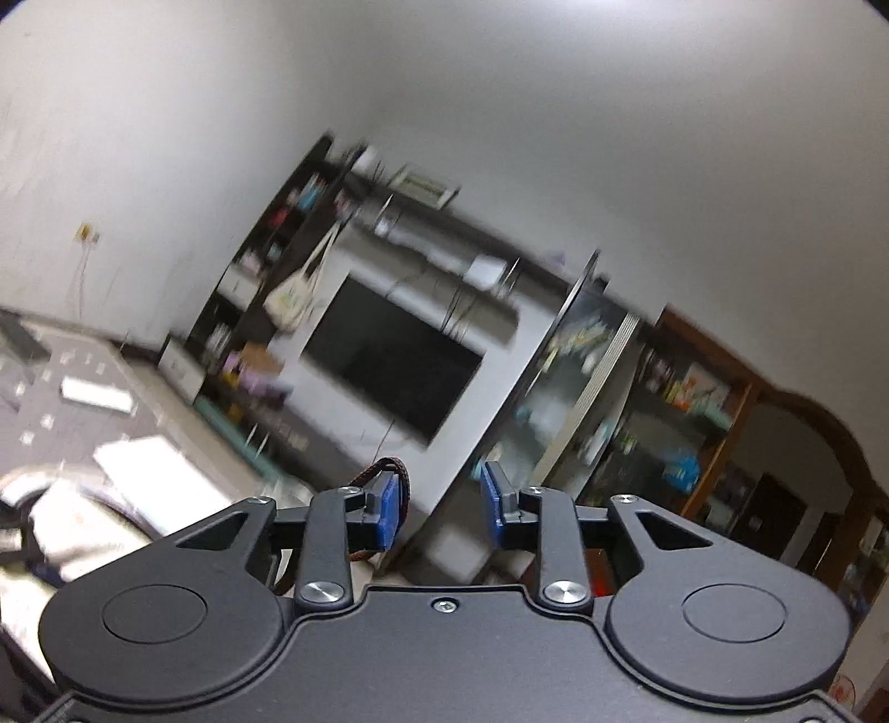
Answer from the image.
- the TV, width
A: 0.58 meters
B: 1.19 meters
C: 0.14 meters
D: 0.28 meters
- A
